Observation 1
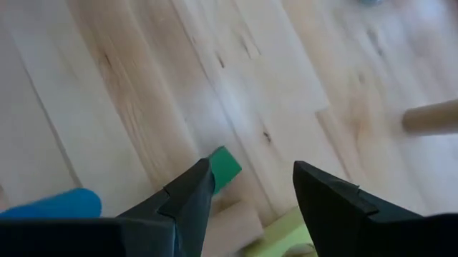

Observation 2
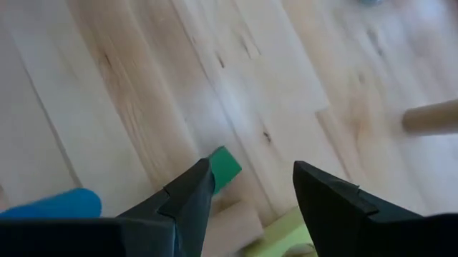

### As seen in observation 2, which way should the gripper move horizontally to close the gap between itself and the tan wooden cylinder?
right

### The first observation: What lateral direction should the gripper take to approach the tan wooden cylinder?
right

